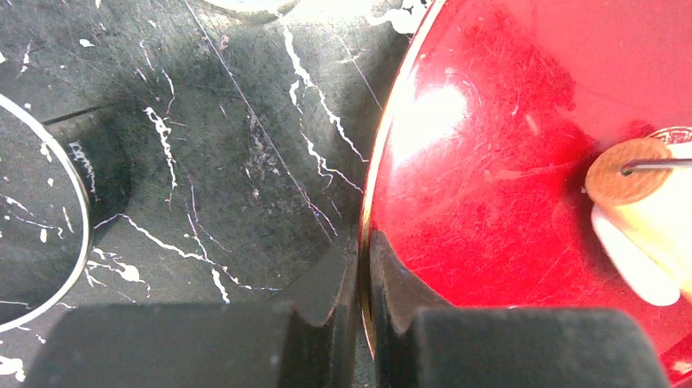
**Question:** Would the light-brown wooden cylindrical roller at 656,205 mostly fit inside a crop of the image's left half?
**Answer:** No.

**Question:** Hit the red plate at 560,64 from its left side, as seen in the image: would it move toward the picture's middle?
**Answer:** No.

